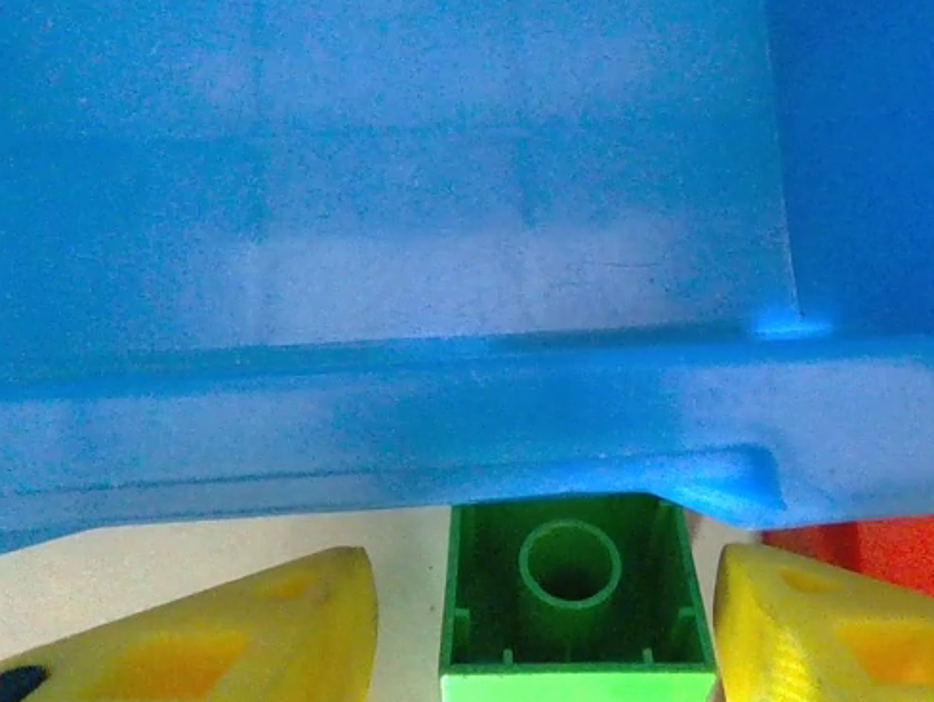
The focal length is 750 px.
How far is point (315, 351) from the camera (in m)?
0.114
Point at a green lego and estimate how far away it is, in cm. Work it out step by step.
Position in the image: (584, 693)
Opposite edges: (443, 630), (708, 630)
Size in pixels = 708 - 443 = 265 px
Physical size ≈ 2.9 cm
Depth = focal length × physical size / size in pixels = 750 × 2.9 / 265 = 8.2 cm
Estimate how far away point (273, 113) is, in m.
0.118
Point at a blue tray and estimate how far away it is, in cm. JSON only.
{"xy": [704, 178], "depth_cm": 12.0}
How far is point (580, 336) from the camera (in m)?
0.116
